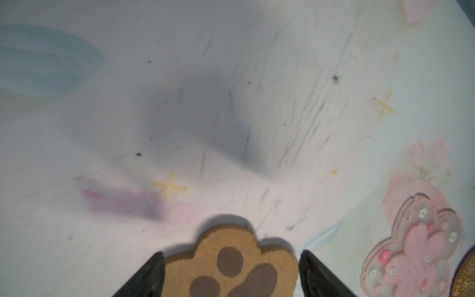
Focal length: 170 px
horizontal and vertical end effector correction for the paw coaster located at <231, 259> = Left 0.0 inches; down 1.4 inches.
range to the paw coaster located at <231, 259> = 5.0 inches.
